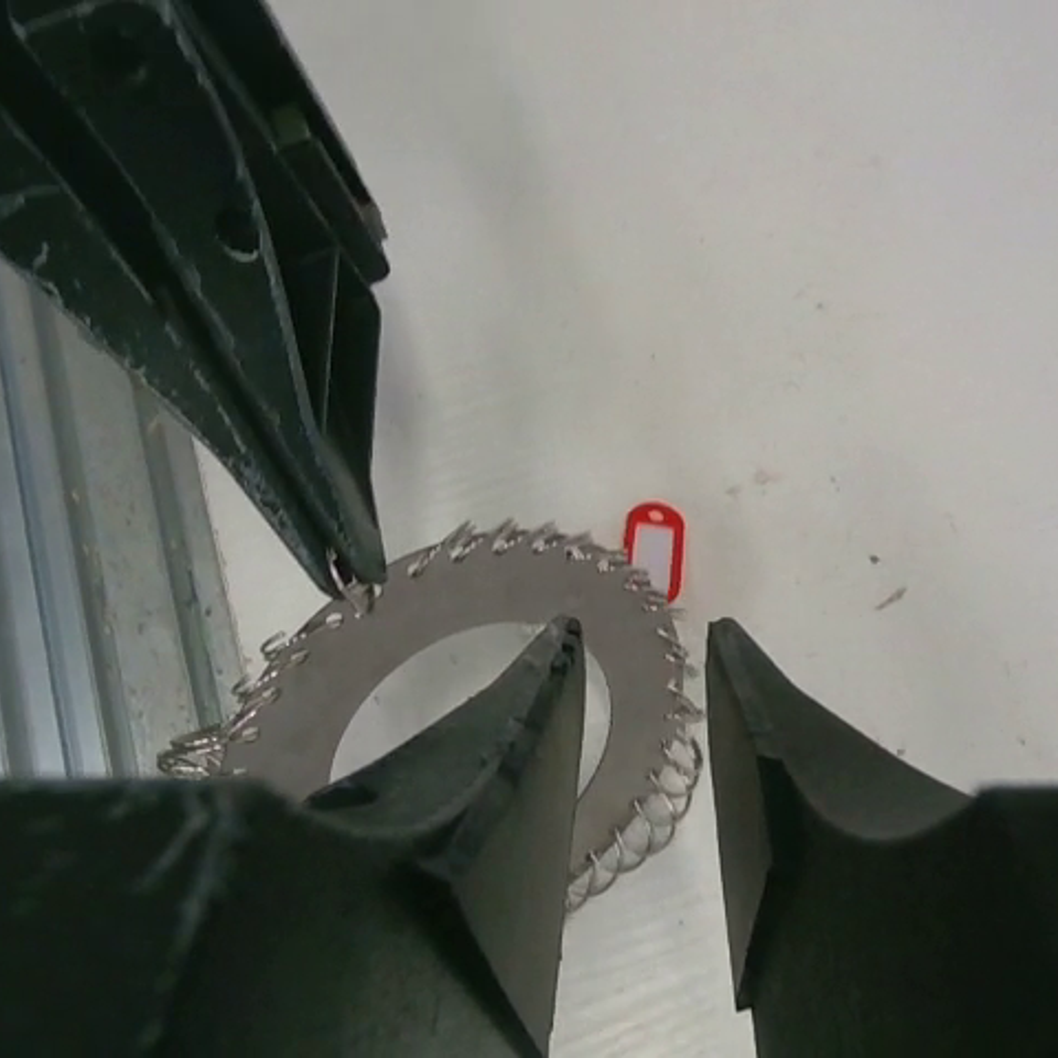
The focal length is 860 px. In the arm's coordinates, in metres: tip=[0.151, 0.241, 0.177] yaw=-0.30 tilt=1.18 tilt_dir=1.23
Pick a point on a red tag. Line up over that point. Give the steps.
Red tag: pixel (653, 527)
Where the gripper would land: (609, 708)
Error right in the image ≈ 0.016 m
Error up in the image ≈ 0.071 m
Image right, in the arm's axes = (cos(yaw), sin(yaw)) = (cos(-0.30), sin(-0.30)) = (0.955, -0.296)
Image up, in the arm's axes = (-sin(yaw), cos(yaw)) = (0.296, 0.955)
Move = error right × image right + error up × image up = 0.016 × (0.955, -0.296) + 0.071 × (0.296, 0.955) = (0.036, 0.063) m
New position = tip + move = (0.151, 0.241) + (0.036, 0.063) = (0.187, 0.304) m
Distance to move = √(0.036² + 0.063²) = 0.073 m
Lined up before moving (within 0.02 m)? 0.073 ≥ 0.02, so no
